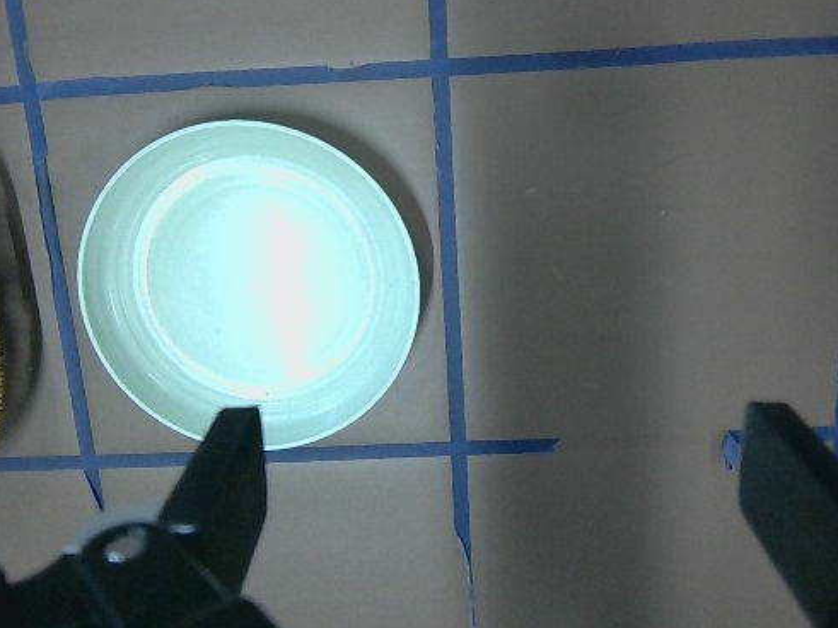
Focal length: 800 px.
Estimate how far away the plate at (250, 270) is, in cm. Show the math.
Actual size ≈ 19.7 cm
Edges: (79, 259), (418, 306)
Apparent size = sqrt((418 - 79)^2 + (306 - 259)^2) = 342 px
Depth = focal length * actual size / apparent size = 800 * 19.7 / 342 = 46.1 cm
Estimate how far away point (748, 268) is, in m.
0.472
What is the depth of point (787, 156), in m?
0.456
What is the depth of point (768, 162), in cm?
45.7
